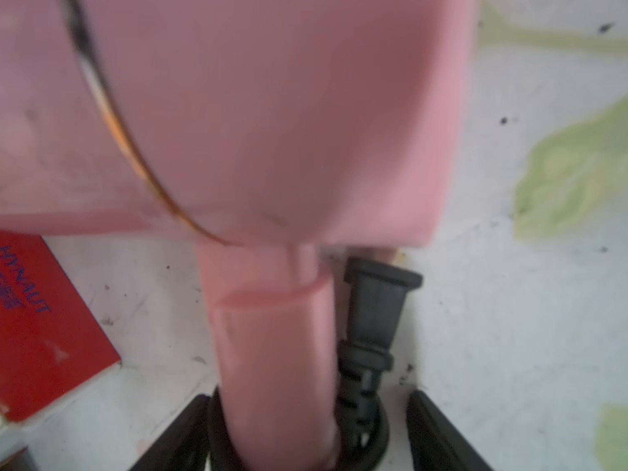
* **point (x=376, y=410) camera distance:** 8.2 centimeters
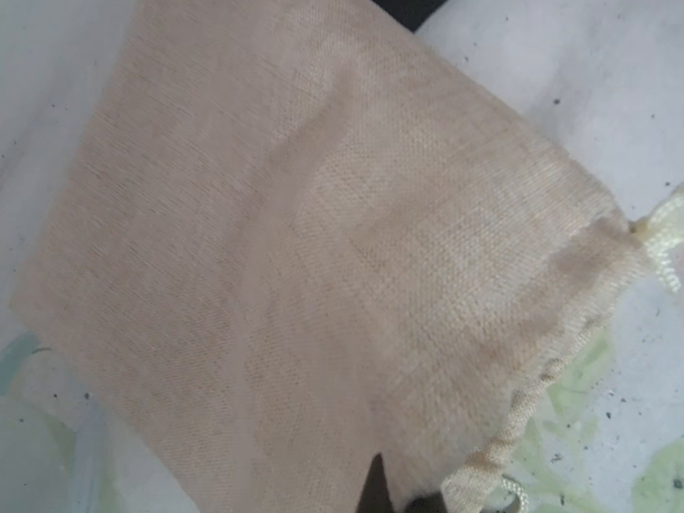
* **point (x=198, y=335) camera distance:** 19.5 centimeters
